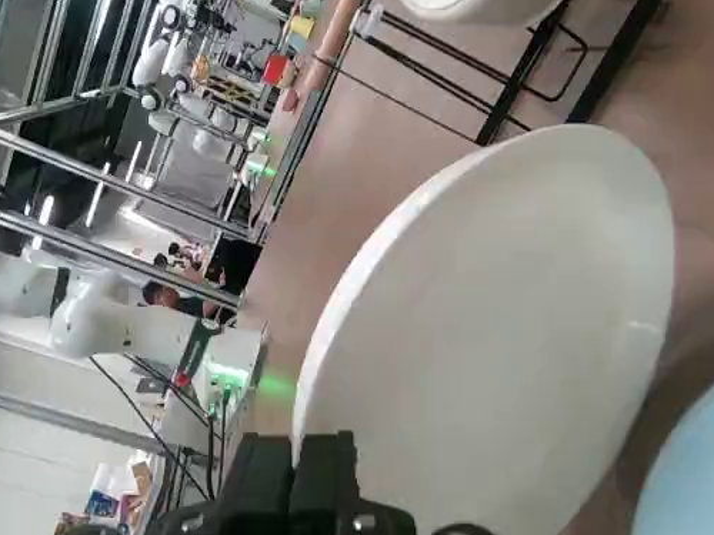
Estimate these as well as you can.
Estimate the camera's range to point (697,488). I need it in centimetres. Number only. 19.1
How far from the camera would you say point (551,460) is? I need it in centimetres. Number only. 22.4
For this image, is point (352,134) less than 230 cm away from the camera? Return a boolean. true
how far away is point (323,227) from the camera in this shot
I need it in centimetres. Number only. 103.2
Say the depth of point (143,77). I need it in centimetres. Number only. 279.3
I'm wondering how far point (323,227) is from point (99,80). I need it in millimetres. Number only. 4166
